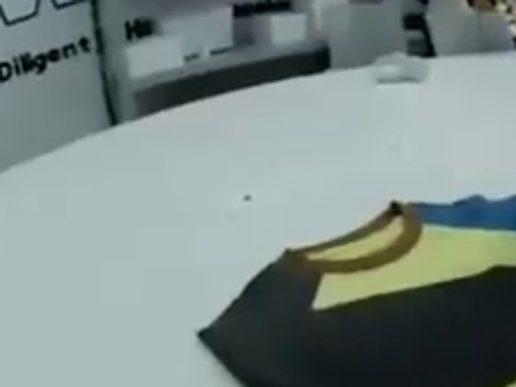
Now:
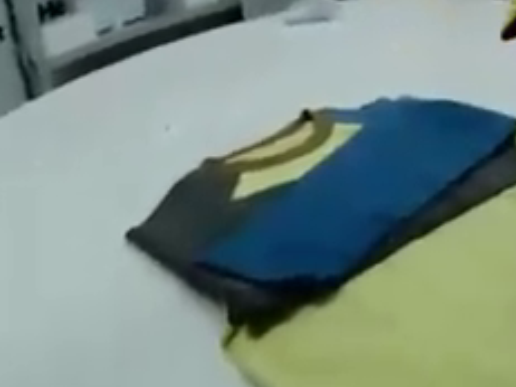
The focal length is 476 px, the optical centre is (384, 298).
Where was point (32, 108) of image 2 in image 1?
[107, 139]
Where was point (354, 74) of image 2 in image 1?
[443, 152]
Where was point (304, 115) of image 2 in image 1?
[393, 207]
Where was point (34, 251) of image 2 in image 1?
[98, 325]
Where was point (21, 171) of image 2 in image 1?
[91, 216]
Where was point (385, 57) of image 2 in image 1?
[477, 137]
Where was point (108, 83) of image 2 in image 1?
[190, 126]
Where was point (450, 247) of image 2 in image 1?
out of view
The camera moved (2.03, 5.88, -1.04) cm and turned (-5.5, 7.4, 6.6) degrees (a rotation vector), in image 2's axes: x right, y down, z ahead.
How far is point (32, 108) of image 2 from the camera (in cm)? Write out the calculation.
In image 1: (107, 139)
Lens distortion: too large to triangulate
Depth by eye ≈ 68.0 cm
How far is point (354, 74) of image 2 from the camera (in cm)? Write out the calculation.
In image 1: (443, 152)
Lens distortion: too large to triangulate
Depth by eye ≈ 59.8 cm
